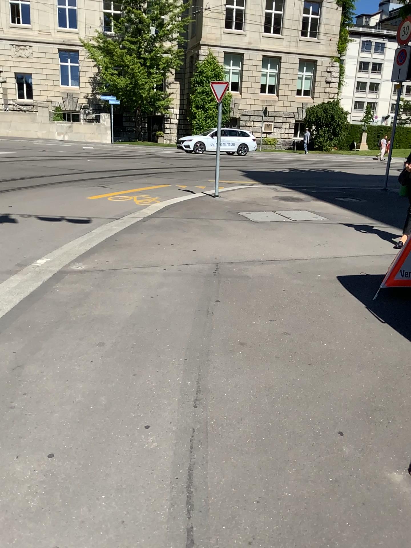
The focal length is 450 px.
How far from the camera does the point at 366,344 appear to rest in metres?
3.18

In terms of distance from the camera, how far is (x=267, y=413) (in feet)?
7.74

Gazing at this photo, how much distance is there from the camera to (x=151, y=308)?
11.8 feet

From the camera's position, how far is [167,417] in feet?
7.52

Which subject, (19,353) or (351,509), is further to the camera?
(19,353)

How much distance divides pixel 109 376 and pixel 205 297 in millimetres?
1373

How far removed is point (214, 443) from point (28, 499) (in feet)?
2.69

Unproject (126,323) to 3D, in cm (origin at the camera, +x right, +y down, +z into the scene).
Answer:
(-59, 37, 333)

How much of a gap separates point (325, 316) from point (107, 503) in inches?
90.8

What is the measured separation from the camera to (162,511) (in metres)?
1.74

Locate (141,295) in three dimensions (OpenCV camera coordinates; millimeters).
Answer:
(-554, 196, 3861)

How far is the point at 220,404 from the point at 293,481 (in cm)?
61

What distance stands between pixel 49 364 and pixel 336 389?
5.60 ft

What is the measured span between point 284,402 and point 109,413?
928 mm

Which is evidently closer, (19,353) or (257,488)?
(257,488)

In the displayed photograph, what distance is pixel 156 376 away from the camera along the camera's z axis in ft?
8.68

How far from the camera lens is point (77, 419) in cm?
225

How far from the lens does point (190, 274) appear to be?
14.3ft

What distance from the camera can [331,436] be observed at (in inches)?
86.6

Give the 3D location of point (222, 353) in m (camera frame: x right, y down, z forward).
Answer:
(0.11, 0.52, 2.94)
